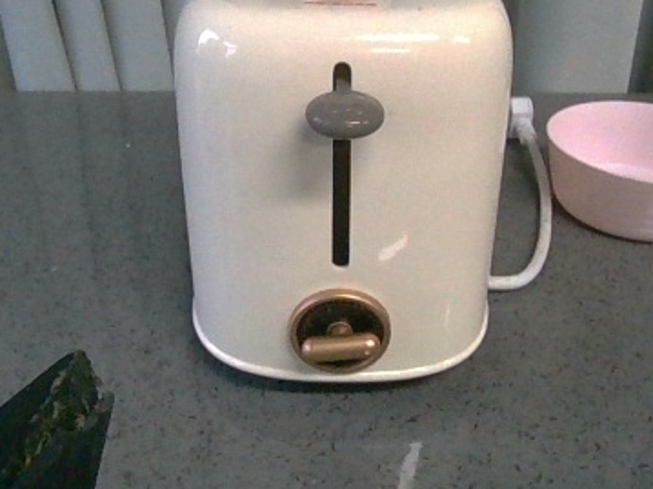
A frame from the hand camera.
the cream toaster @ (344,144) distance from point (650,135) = 32.5 cm
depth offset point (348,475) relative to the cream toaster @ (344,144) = 4.6 cm
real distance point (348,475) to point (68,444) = 20.2 cm
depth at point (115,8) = 57.8 cm
